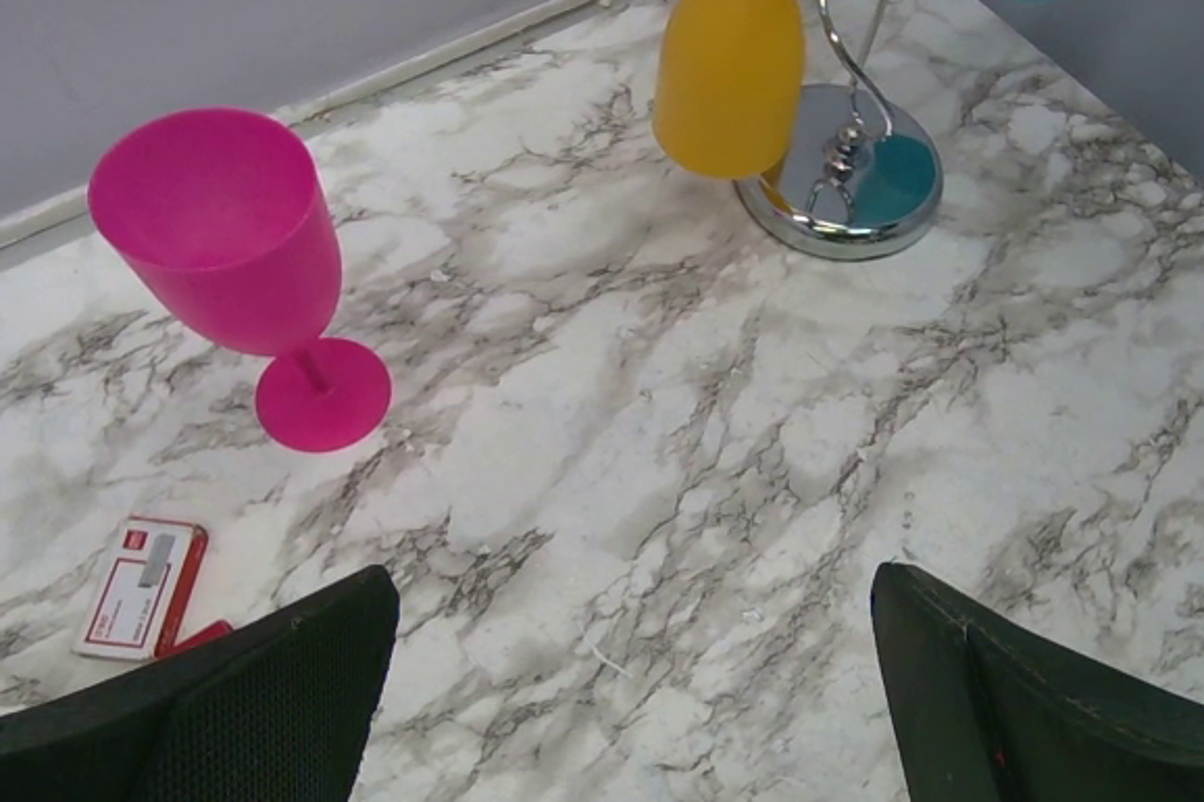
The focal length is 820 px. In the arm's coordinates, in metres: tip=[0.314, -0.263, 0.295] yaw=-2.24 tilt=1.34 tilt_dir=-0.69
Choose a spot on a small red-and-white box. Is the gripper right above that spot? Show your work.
Small red-and-white box: at (155, 559)
Spot straight below the gripper: (605, 772)
Gap right in the image ≈ -0.228 m
Gap up in the image ≈ 0.096 m
Image right, in the arm's axes = (cos(yaw), sin(yaw)) = (cos(-2.24), sin(-2.24)) = (-0.620, -0.784)
Image up, in the arm's axes = (-sin(yaw), cos(yaw)) = (0.784, -0.620)
Move = gap right × image right + gap up × image up = -0.228 × (-0.620, -0.784) + 0.096 × (0.784, -0.620) = (0.217, 0.119) m
Goal = tip + move = (0.314, -0.263) + (0.217, 0.119) = (0.531, -0.144) m
Distance to move = √(0.217² + 0.119²) = 0.247 m
Lined up (within 0.02 m)? 0.247 ≥ 0.02, so no
